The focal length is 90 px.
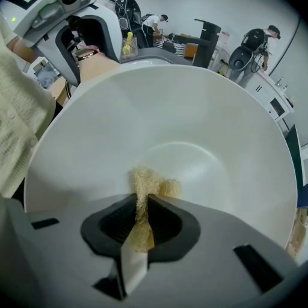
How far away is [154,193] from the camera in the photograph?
10.7 centimetres

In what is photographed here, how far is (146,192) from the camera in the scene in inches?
4.16

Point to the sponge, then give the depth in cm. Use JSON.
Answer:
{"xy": [153, 184], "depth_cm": 11.3}

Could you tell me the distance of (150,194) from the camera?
10.4 cm

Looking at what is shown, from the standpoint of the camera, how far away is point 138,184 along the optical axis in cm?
10.7

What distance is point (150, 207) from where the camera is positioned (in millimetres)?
96

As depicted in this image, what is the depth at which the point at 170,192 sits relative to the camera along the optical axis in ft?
0.38

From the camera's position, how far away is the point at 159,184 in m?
0.12

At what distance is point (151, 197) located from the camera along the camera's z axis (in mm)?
97
